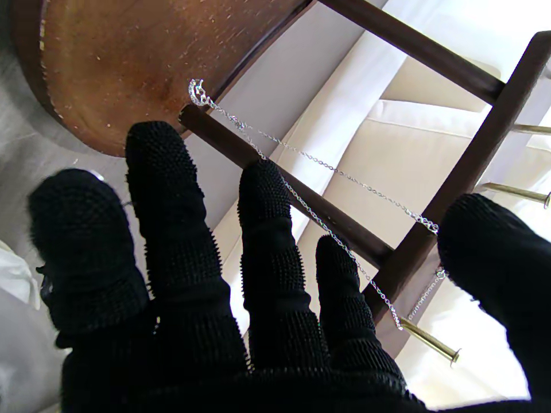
Which is the far one, the spot at pixel (400, 35) or the spot at pixel (451, 124)? spot at pixel (451, 124)
Where along the depth axis is the spot at pixel (381, 159), counting from the camera in centimeters? Digits only. 40.5
The spot at pixel (345, 318) or the spot at pixel (189, 318), which one's closer? spot at pixel (189, 318)
What's the distance from my viewpoint to the spot at pixel (201, 162) in centimeters? Digits only. 27.9
Determine whether the spot at pixel (239, 162) is positioned at a distance of less than 30 cm from the camera. yep
